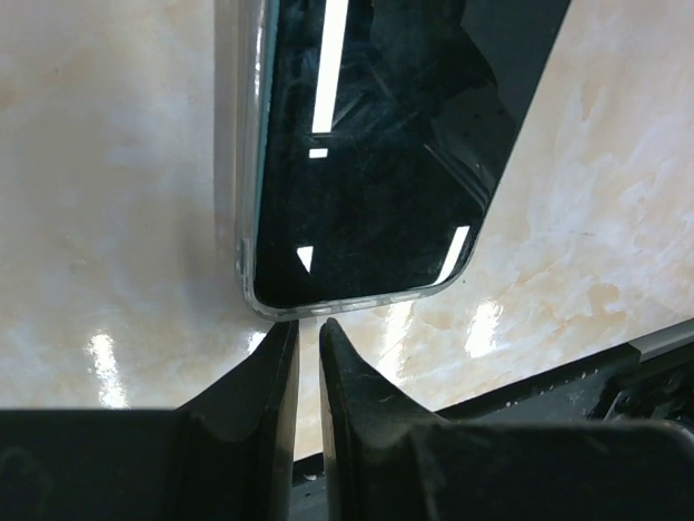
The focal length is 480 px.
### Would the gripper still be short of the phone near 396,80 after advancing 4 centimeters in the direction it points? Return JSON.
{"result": false}

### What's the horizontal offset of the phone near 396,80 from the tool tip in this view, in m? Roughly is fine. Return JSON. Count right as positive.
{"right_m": 0.02}

